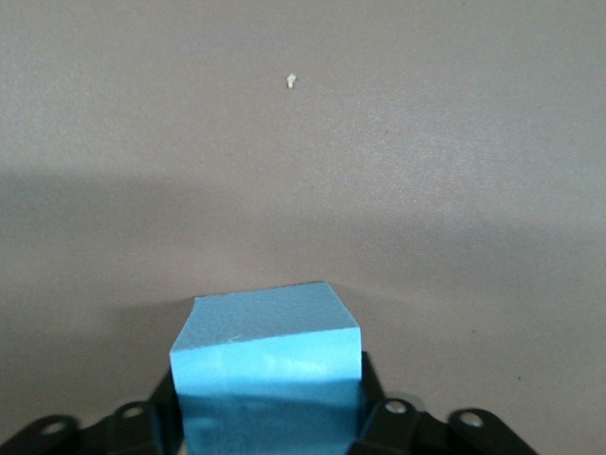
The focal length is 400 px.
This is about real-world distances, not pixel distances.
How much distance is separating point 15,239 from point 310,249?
0.122 m

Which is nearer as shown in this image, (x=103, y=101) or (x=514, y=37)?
(x=103, y=101)

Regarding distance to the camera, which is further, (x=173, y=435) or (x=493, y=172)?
(x=493, y=172)

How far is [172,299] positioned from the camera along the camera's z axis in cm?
17.1

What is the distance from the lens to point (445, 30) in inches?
6.93

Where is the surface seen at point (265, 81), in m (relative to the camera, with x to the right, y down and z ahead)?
(-0.016, -0.062, 0.166)

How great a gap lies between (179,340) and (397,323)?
10.6 cm

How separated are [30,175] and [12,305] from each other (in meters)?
0.054

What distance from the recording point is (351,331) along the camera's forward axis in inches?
4.89

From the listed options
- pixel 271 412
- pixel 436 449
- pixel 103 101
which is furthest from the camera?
pixel 103 101

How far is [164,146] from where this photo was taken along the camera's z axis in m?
0.163

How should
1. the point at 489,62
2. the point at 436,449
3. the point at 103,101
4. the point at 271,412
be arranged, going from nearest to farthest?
1. the point at 436,449
2. the point at 271,412
3. the point at 103,101
4. the point at 489,62

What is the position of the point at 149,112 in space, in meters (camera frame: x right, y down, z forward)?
(-0.063, -0.047, 0.160)

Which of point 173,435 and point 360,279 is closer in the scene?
point 173,435

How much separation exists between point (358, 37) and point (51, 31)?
0.405ft

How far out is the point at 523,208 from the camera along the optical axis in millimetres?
193

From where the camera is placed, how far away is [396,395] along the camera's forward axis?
0.638 ft

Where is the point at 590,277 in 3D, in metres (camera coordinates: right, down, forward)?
(0.149, 0.026, 0.205)

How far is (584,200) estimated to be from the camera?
0.198 m

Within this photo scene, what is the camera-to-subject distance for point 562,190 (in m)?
0.195

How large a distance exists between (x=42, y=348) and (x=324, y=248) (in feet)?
0.419

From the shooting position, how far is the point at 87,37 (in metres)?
0.153
